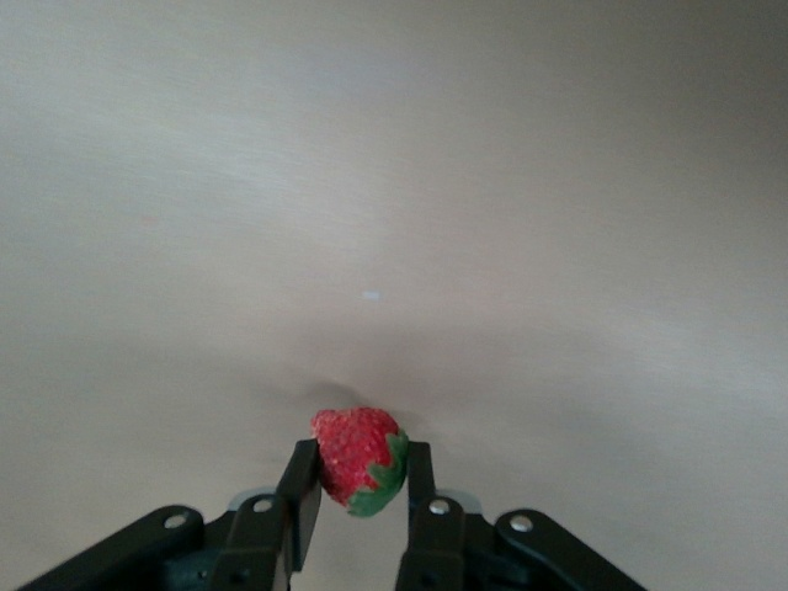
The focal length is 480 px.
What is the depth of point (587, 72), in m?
0.171
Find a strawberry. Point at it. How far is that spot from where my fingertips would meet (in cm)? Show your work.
Where the fingertips would meet: at (365, 470), depth ≈ 16.4 cm
Strawberry: at (362, 443), depth ≈ 14.0 cm
Forward = object depth − fingertip depth = 14.0 − 16.4 = -2.4 cm
Right of the fingertips ≈ 0.1 cm
Down from the fingertips ≈ -1.7 cm
Straight-line distance = √(forward² + right² + down²) = √((-2.4)² + 0.1² + (-1.7)²) = 2.9 cm
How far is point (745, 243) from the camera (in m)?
0.175
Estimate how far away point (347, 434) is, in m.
0.142
